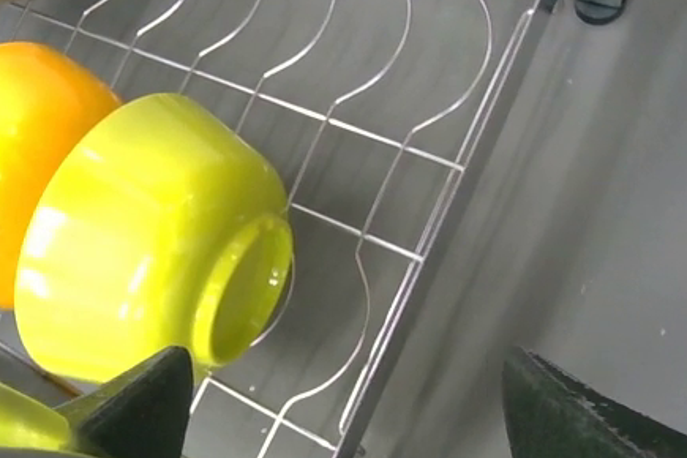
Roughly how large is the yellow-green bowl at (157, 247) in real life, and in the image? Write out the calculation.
Actual size ≈ 9.5 cm
Edge pixels: (89, 379), (226, 128)
Size in the image = √((226 − 89)² + (379 − 128)²) = 286 px
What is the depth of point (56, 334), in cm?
18.6
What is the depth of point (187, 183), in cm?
19.1
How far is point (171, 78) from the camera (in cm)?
35.2
